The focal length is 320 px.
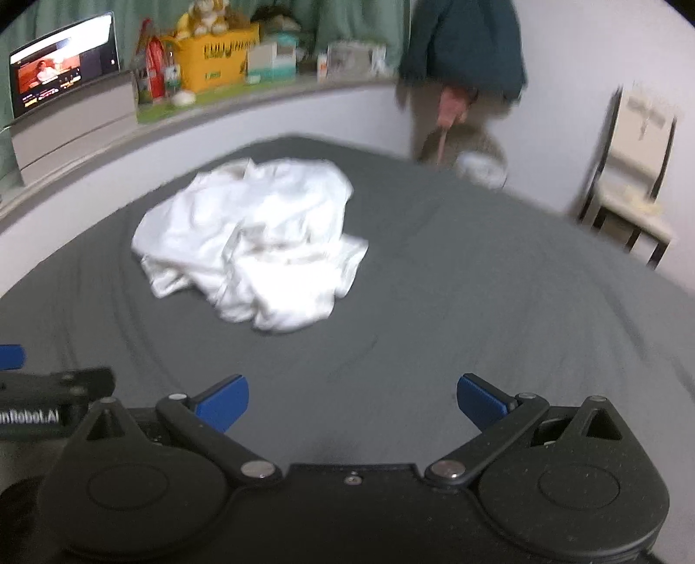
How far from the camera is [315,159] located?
69.1 cm

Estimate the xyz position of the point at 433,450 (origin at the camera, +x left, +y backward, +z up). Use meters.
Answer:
(-0.068, -0.255, -0.125)

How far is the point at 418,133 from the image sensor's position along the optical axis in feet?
5.252

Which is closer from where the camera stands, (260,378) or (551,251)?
(260,378)

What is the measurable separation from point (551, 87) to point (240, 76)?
1494 mm

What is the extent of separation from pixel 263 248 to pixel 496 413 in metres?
0.312

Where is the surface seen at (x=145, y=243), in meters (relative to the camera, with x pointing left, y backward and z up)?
(0.279, -0.368, 0.082)

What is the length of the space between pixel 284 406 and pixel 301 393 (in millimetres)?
21

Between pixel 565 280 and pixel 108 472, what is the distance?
0.555 metres

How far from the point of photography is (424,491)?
0.169ft

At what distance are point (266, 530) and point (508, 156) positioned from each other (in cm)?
196.9

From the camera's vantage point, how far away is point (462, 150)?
5.050 feet

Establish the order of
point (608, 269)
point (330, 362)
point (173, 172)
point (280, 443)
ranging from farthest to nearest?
1. point (173, 172)
2. point (608, 269)
3. point (330, 362)
4. point (280, 443)

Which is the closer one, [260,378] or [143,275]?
[260,378]

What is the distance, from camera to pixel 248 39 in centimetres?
83.9

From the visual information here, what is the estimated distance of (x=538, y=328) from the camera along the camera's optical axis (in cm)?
36.3

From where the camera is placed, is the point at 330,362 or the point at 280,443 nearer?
the point at 280,443

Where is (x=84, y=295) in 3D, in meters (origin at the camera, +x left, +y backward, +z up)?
(0.393, -0.356, 0.014)

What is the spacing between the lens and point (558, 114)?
124.3 cm

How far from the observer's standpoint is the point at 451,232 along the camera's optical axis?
1.635ft

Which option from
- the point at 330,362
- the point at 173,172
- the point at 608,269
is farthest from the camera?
the point at 173,172

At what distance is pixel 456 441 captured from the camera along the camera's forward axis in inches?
10.26

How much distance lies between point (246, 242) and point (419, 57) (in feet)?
4.388
